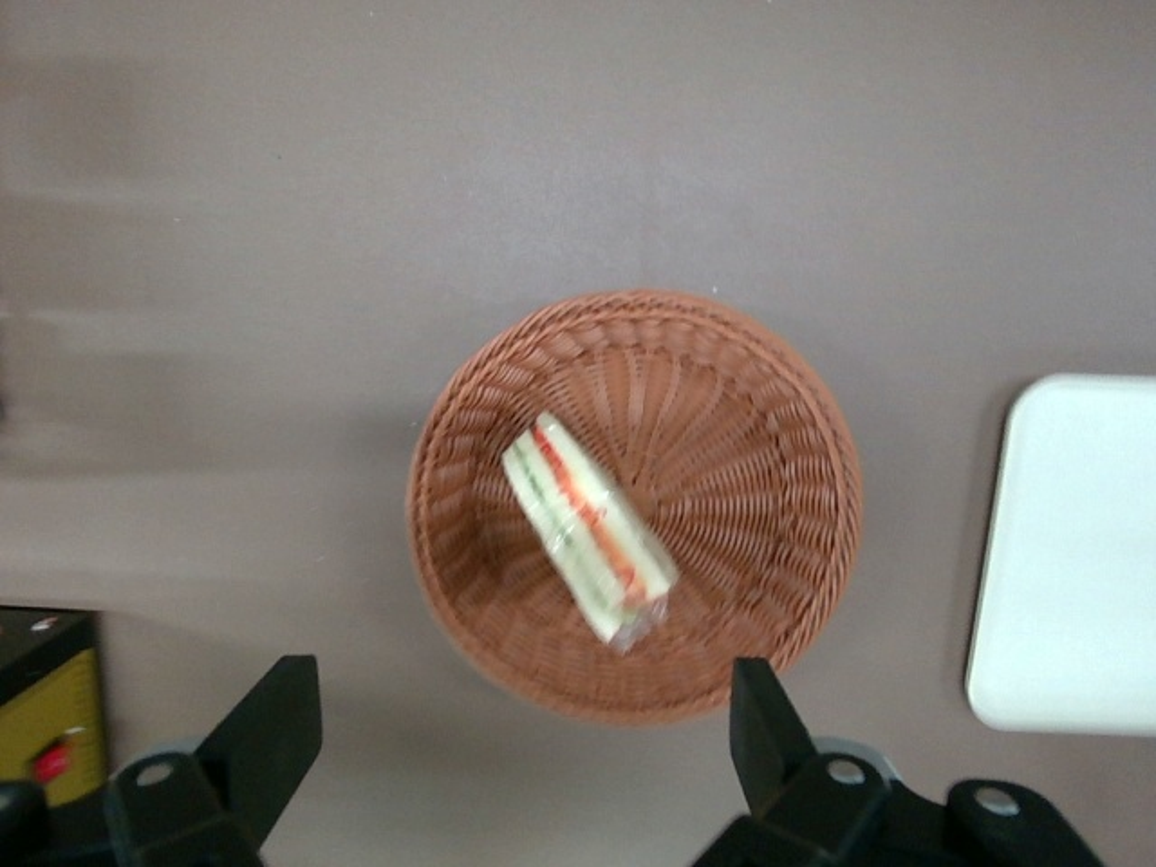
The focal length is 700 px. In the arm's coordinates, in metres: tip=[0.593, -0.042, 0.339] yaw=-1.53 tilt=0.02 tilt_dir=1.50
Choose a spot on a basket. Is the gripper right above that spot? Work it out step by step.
Basket: at (716, 428)
Where the gripper would land: (568, 453)
Offset right in the image ≈ 0.099 m
Offset up in the image ≈ 0.009 m
Image right, in the arm's axes = (cos(yaw), sin(yaw)) = (cos(-1.53), sin(-1.53)) = (0.041, -0.999)
Image up, in the arm's axes = (-sin(yaw), cos(yaw)) = (0.999, 0.041)
Move = offset right × image right + offset up × image up = 0.099 × (0.041, -0.999) + 0.009 × (0.999, 0.041) = (0.013, -0.099) m
Goal = tip + move = (0.593, -0.042) + (0.013, -0.099) = (0.606, -0.141) m
Distance to move = √(0.013² + (-0.099)²) = 0.100 m
Lined up (within 0.02 m)? 0.100 ≥ 0.02, so no
